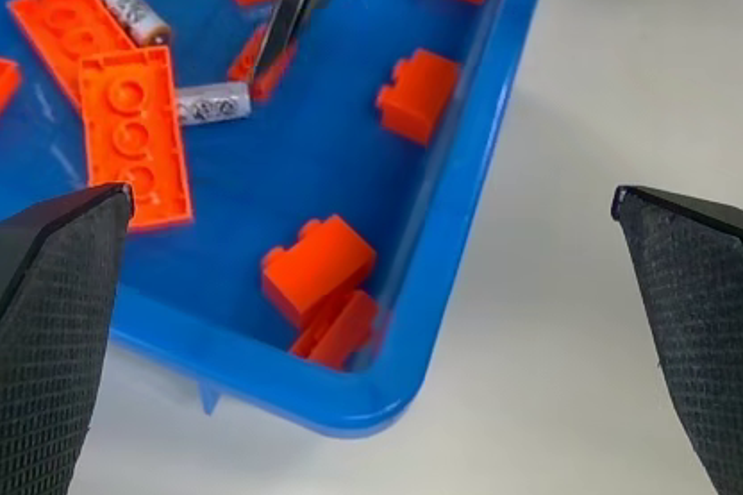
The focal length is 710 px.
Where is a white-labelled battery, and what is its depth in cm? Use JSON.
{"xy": [213, 102], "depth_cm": 23.8}
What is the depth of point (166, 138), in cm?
22.3
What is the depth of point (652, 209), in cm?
9.3
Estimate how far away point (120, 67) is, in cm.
23.3
